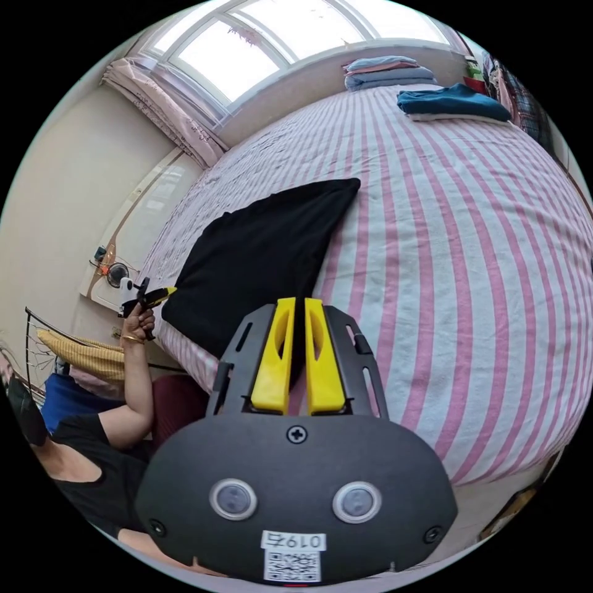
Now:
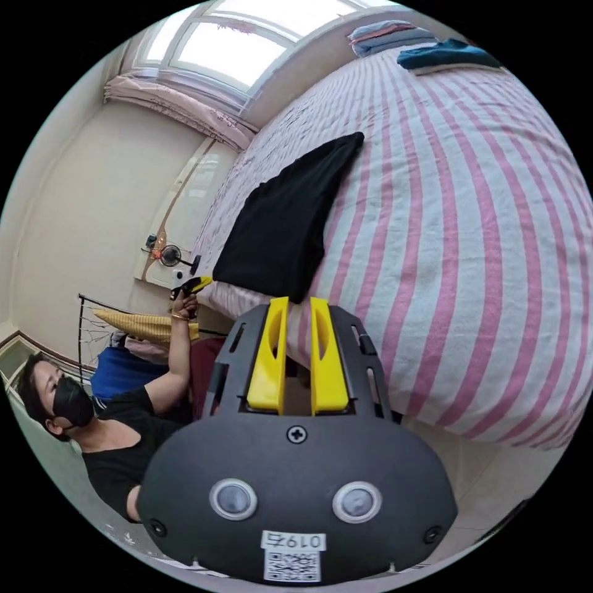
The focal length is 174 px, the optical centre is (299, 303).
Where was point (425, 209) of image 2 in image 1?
[437, 301]
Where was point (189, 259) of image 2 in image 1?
[137, 280]
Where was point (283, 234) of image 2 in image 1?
[254, 291]
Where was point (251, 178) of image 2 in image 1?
[213, 200]
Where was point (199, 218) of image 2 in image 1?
[152, 234]
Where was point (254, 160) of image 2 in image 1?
[218, 180]
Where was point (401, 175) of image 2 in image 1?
[409, 249]
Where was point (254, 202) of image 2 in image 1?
[215, 233]
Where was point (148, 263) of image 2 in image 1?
[94, 279]
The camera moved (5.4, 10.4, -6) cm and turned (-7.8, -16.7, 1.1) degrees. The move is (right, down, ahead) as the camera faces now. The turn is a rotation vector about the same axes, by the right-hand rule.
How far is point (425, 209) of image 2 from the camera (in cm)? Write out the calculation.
Same point in image 1: (437, 301)
Lens distortion: too large to triangulate
Depth ≈ 18.8 cm
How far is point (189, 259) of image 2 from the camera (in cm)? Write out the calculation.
Same point in image 1: (137, 280)
Lens distortion: too large to triangulate
Depth ≈ 218.4 cm
